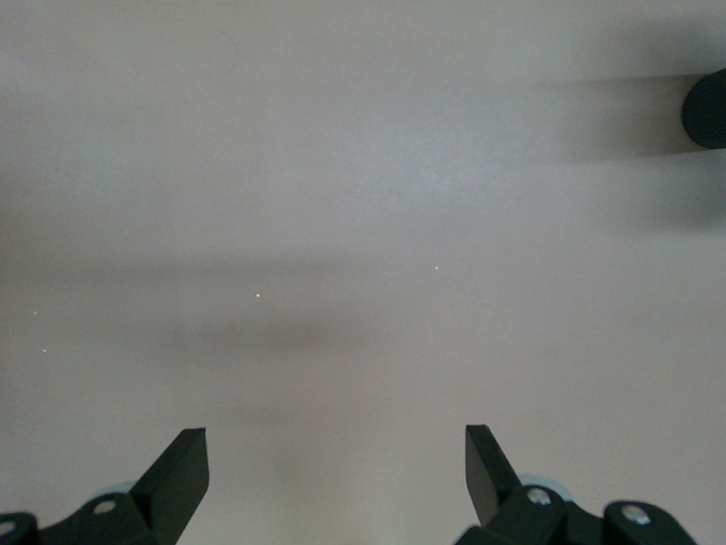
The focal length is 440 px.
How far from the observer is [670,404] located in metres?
0.621

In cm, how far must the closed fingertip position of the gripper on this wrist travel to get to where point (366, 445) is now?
50.5

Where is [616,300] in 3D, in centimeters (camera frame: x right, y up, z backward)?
(34.3, -3.6, -59.7)

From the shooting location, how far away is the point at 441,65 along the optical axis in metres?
0.551

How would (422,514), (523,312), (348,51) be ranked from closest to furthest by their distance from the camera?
(348,51), (523,312), (422,514)

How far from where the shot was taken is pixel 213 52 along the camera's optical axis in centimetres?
55.0

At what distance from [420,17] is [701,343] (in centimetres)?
58.1

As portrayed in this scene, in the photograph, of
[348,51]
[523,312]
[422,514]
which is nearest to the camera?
[348,51]

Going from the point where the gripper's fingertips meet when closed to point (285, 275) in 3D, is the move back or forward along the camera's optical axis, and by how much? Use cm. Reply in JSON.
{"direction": "forward", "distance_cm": 43.0}

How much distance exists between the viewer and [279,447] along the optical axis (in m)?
0.633

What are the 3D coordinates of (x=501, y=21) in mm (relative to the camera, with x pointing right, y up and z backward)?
(170, 316, -542)

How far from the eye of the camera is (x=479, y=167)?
0.570 metres

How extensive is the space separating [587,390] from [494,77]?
0.444 m

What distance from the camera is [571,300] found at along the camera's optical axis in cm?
59.7

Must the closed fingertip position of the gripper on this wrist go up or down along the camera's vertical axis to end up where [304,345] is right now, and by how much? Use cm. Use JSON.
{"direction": "down", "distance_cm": 3.9}

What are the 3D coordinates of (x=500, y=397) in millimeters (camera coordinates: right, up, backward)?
(191, -175, -620)

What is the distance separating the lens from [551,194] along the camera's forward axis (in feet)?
1.888

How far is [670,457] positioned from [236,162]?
0.741m

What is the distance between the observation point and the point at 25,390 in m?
0.621

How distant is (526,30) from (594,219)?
257 millimetres

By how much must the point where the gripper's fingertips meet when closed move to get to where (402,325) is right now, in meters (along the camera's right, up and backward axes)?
(0.061, -0.010, -0.440)

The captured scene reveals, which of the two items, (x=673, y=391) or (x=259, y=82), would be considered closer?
(x=259, y=82)

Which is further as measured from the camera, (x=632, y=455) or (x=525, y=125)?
(x=632, y=455)

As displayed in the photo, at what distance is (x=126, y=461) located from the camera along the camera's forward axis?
0.638 m

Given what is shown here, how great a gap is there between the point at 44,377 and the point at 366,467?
1.568 feet

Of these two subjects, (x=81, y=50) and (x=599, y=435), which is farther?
(x=599, y=435)
